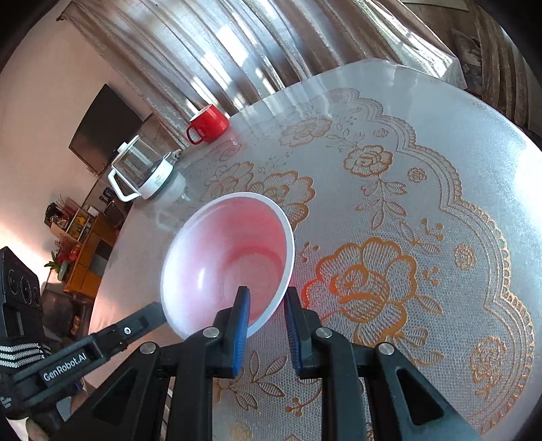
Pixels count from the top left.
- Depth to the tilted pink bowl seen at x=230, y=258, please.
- 7 inches
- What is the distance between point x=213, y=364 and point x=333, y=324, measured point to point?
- 4 inches
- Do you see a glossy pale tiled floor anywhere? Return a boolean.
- false
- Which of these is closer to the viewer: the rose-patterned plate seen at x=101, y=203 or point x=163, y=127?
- not found
